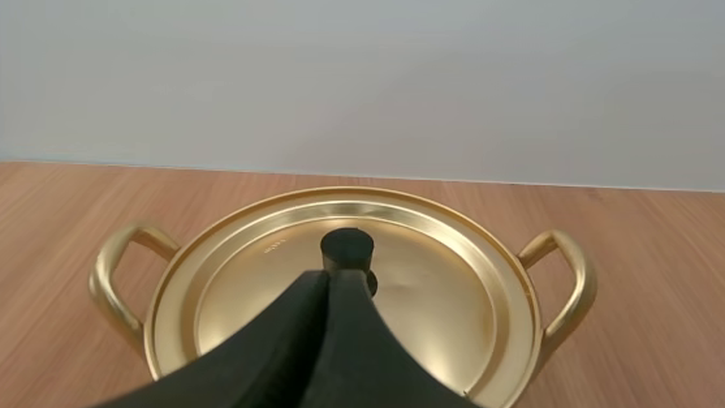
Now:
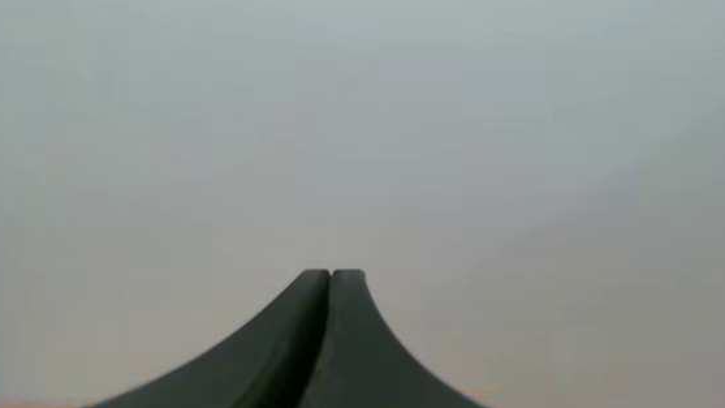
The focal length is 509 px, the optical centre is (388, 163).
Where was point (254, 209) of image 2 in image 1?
out of view
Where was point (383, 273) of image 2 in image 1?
out of view
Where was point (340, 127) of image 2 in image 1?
out of view
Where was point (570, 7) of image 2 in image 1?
out of view
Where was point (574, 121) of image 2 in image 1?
out of view
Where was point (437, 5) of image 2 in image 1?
out of view
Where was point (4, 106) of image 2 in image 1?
out of view
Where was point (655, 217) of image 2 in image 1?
out of view
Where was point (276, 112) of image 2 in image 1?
out of view
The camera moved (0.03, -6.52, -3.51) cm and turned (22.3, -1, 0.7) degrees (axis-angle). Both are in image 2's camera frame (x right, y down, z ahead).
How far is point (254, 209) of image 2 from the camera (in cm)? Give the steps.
Same point in image 1: out of view, so can't triangulate
Estimated depth ≈ 41.6 cm
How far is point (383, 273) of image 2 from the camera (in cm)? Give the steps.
Same point in image 1: out of view, so can't triangulate
Estimated depth ≈ 42.4 cm
